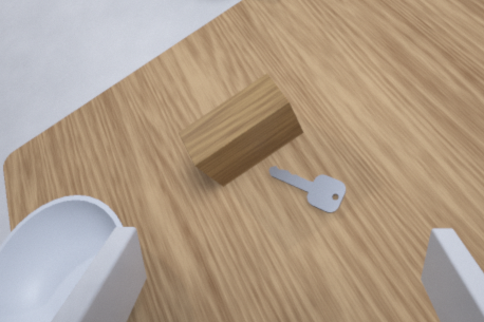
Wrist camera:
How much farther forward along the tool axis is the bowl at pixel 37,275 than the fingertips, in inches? 3.5 inches.
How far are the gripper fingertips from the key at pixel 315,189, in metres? 0.105 metres.
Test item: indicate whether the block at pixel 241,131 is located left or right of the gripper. Left.
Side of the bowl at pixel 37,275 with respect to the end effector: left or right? Left.
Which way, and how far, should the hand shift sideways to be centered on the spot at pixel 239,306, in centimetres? 2.4 centimetres left.
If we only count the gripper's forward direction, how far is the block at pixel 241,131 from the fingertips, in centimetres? 9.7 centimetres.
